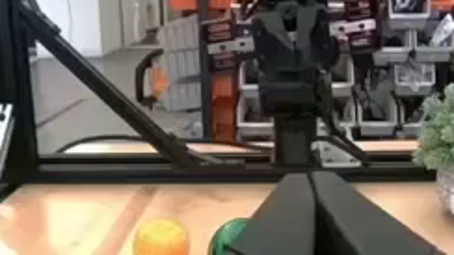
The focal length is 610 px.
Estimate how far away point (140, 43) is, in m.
5.106
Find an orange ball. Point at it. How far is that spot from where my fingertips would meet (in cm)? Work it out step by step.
Where the fingertips would meet: at (307, 196), depth ≈ 10.9 cm
Orange ball: at (160, 239), depth ≈ 53.3 cm
Forward = object depth - fingertip depth = 53.3 - 10.9 = 42.4 cm
Right of the fingertips ≈ -8.8 cm
Down from the fingertips ≈ 11.0 cm
Distance = sqrt(forward^2 + right^2 + down^2) = sqrt(42.4^2 + (-8.8)^2 + 11.0^2) = 44.7 cm
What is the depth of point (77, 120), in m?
3.662
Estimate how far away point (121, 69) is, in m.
4.541
